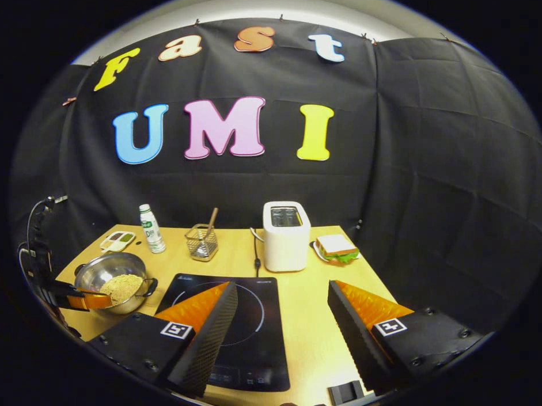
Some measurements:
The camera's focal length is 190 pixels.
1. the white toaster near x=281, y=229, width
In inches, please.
about 4.8 inches
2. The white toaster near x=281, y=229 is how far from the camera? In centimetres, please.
about 48.4 centimetres
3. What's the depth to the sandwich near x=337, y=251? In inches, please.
about 21.7 inches
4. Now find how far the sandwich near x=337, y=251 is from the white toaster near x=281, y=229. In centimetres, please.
about 21.2 centimetres
